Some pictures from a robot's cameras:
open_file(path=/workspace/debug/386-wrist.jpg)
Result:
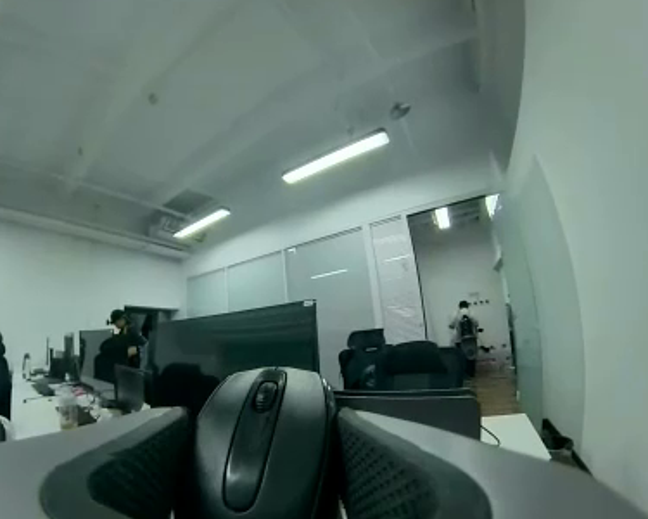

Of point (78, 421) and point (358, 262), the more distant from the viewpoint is point (358, 262).
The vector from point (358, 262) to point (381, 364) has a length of 2.04 metres.
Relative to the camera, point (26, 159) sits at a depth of 2.14 metres.
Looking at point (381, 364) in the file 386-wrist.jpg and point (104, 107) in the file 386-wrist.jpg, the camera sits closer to point (381, 364) in the file 386-wrist.jpg.
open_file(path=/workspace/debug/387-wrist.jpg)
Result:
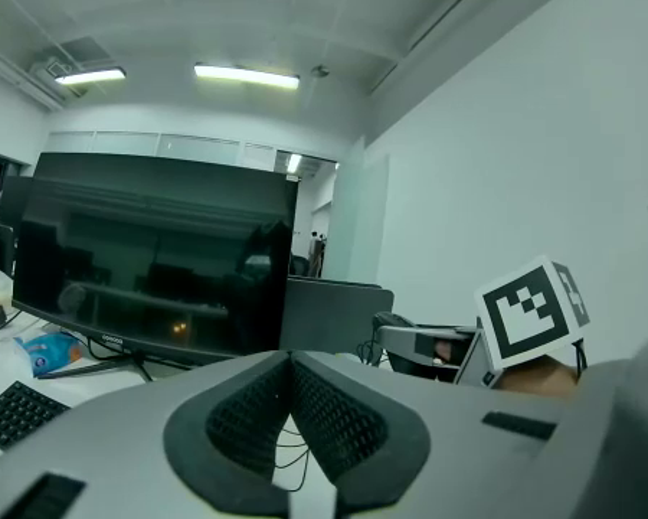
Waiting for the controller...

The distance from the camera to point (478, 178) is 1.38 metres.
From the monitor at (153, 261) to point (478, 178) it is 1.87 metres.
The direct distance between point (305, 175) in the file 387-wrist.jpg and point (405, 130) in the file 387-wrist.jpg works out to 2.20 metres.
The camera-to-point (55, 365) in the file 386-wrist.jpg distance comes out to 1.79 metres.
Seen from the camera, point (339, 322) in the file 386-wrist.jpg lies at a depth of 3.54 metres.
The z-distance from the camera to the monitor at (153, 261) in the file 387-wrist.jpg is 0.33 metres.
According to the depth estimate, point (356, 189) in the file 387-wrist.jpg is 3.06 metres from the camera.
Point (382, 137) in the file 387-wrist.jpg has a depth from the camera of 2.66 metres.
